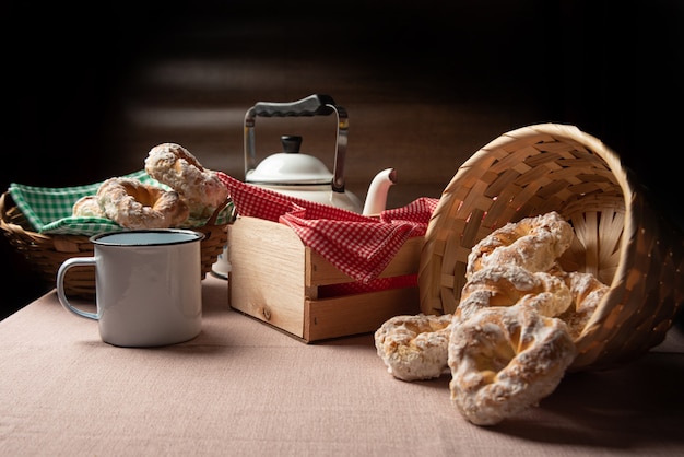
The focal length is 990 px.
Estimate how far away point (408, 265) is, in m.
0.965
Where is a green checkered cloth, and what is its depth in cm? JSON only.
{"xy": [61, 204], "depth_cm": 114.2}
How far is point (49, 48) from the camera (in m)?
1.351
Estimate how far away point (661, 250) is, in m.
0.760
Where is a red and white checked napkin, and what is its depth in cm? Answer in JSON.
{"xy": [337, 227], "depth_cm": 90.8}
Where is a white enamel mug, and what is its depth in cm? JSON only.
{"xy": [143, 286], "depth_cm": 88.7}
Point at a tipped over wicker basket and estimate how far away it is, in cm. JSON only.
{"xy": [593, 222], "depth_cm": 95.3}
